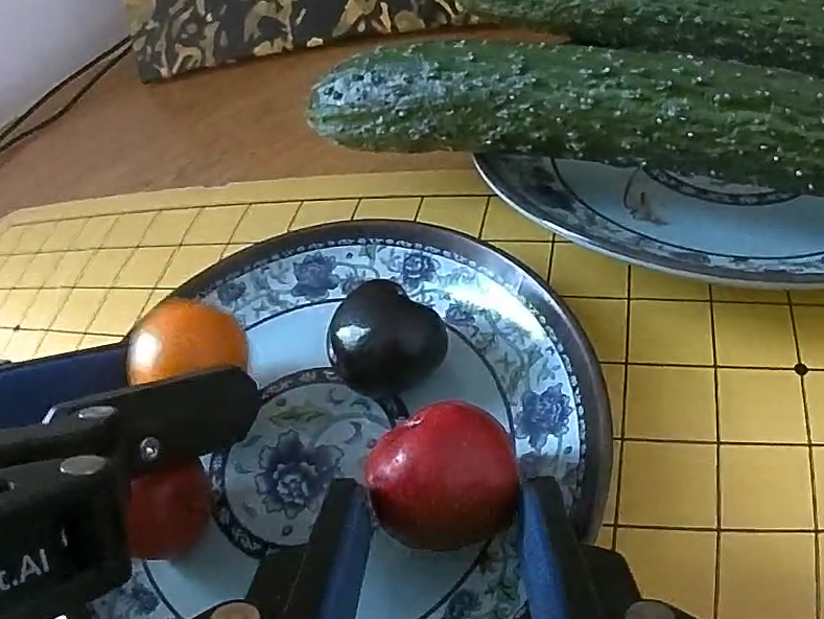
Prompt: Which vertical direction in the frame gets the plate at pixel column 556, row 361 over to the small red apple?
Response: down

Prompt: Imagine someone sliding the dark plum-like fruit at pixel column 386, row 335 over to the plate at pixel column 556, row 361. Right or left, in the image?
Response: right

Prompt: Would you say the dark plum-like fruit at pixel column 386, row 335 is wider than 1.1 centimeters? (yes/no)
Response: yes

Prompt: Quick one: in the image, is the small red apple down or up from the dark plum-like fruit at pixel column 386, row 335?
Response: down

